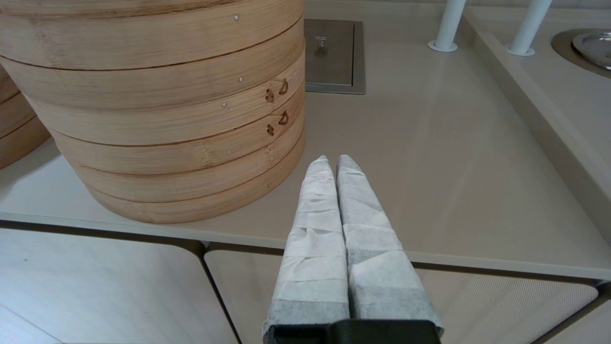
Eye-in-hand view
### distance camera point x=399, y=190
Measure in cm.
31.1

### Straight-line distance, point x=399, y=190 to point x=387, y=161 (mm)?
41

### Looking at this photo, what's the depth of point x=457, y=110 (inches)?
15.5

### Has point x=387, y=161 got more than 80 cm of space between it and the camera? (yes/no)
no

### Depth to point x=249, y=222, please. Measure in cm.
28.1

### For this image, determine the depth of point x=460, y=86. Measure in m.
0.436

